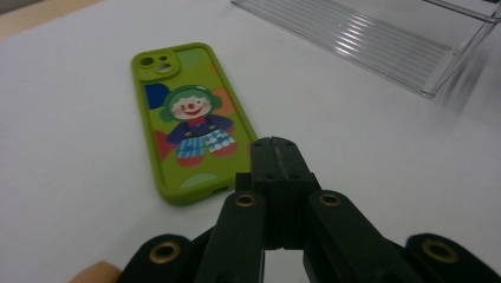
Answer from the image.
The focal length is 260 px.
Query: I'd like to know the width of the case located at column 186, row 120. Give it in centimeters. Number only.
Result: 7.5
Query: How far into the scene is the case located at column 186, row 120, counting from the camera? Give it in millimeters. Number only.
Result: 197
